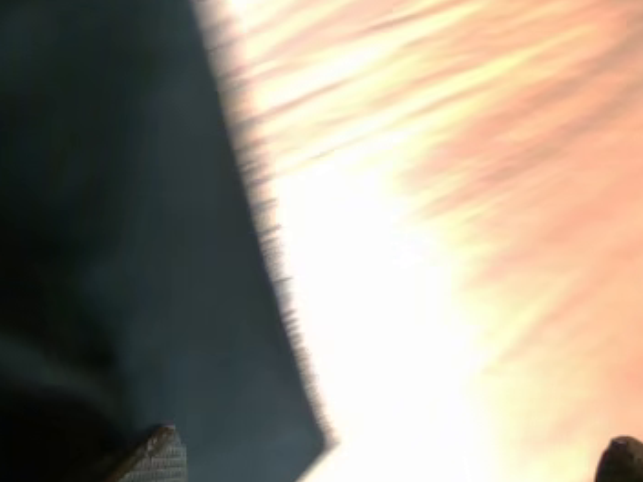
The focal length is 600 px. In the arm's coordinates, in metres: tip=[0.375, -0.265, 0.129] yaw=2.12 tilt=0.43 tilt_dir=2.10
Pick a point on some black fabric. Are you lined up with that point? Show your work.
Black fabric: pixel (10, 207)
Where the gripper would land: (231, 185)
Gap right in the image: about -0.066 m
Gap up in the image: about 0.003 m
Image right, in the arm's axes = (cos(yaw), sin(yaw)) = (cos(2.12), sin(2.12)) = (-0.522, 0.853)
Image up, in the arm's axes = (-sin(yaw), cos(yaw)) = (-0.853, -0.522)
Move = gap right * image right + gap up * image up = -0.066 * (-0.522, 0.853) + 0.003 * (-0.853, -0.522) = (0.032, -0.058) m
New position = tip + move = (0.375, -0.265) + (0.032, -0.058) = (0.407, -0.323) m
Distance to move = sqrt(0.032^2 + (-0.058)^2) = 0.066 m
Lined up (within 0.02 m)? 0.066 >= 0.02, so no
